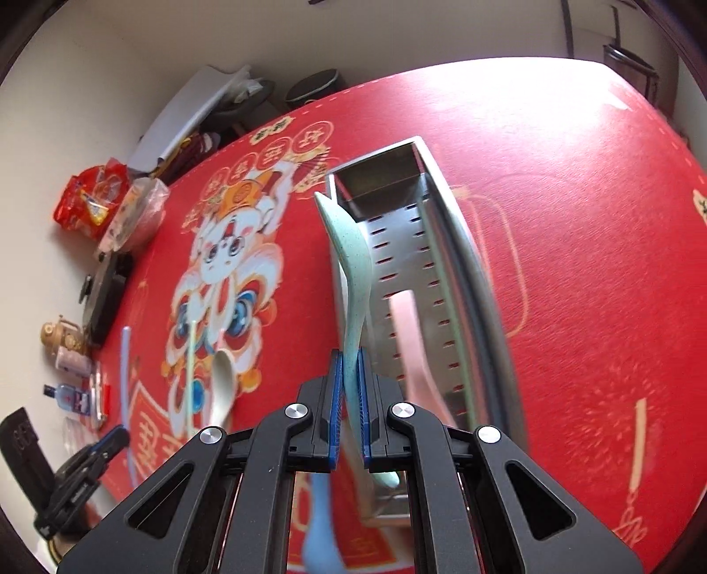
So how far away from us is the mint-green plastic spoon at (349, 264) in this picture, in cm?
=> 11 centimeters
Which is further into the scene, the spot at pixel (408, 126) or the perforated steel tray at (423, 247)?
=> the spot at pixel (408, 126)
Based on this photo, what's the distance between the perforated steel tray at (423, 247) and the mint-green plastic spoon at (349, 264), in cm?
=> 12 centimeters
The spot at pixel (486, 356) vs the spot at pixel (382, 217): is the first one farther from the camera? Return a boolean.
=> false
